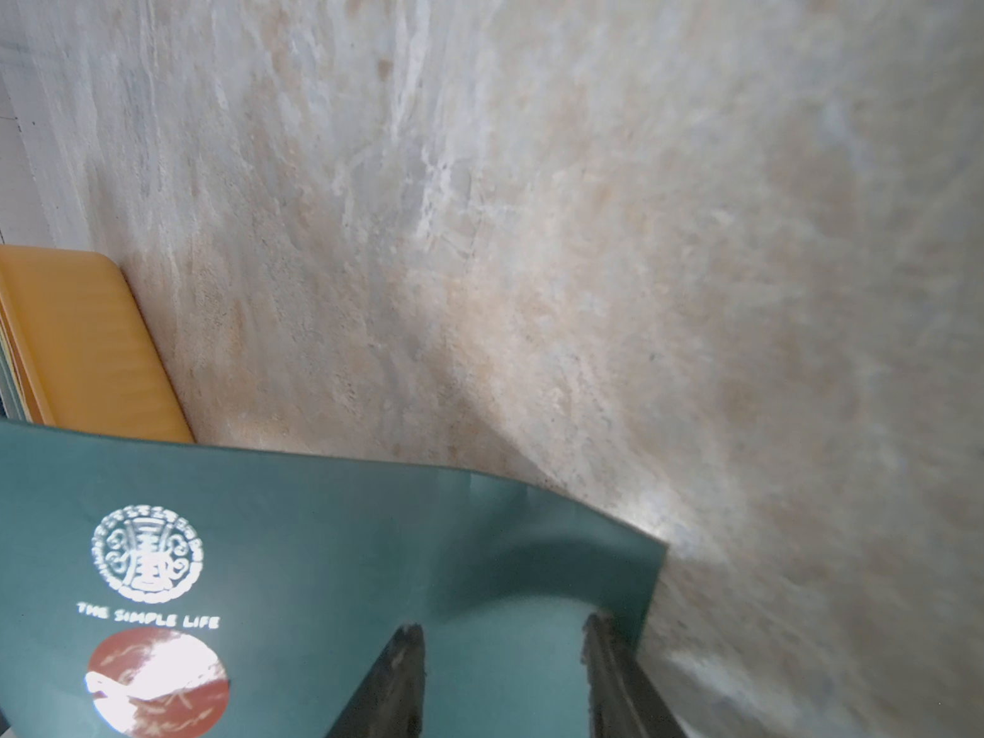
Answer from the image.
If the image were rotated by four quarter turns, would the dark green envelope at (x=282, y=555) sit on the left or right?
left
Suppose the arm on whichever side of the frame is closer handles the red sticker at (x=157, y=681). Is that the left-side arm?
yes
